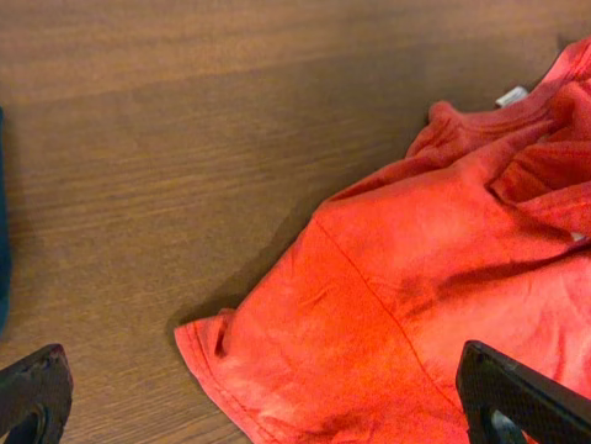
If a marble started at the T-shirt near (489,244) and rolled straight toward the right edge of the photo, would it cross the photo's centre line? no
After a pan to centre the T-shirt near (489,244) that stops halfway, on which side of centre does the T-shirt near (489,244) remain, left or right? right
